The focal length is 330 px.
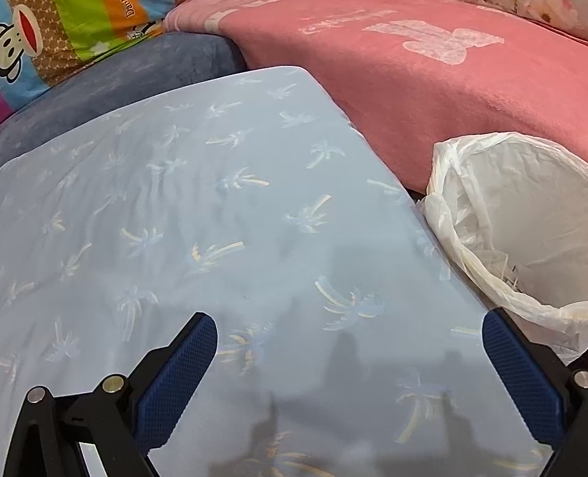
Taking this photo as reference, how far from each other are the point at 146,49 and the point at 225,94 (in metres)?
0.605

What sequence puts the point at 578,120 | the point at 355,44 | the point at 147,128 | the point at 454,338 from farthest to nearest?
1. the point at 355,44
2. the point at 147,128
3. the point at 578,120
4. the point at 454,338

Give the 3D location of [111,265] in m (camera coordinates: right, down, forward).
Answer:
(-0.175, 0.027, 0.276)

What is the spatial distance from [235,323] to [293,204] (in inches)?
4.83

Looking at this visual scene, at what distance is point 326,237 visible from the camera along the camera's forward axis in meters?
0.268

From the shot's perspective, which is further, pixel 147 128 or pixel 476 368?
pixel 147 128

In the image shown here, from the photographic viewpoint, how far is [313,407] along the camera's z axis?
185 mm

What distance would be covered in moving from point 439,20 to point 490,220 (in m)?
0.507

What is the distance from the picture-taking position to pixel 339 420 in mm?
177

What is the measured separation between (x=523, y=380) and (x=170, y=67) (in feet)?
2.840

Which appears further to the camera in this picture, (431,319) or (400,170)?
(400,170)

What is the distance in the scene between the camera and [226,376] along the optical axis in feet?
0.670

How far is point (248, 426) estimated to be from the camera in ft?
0.595

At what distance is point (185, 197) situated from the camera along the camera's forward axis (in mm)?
324

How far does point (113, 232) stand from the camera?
0.305 meters

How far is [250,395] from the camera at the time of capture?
195mm

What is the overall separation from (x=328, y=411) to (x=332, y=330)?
5.7 centimetres

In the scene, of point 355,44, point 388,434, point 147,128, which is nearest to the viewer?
point 388,434

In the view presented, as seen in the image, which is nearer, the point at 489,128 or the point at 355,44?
the point at 489,128

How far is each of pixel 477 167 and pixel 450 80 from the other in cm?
15.1

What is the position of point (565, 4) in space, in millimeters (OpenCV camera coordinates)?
(733, -665, 494)

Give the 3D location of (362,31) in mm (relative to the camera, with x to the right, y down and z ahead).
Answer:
(111, -375, 499)

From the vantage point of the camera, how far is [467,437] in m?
0.153
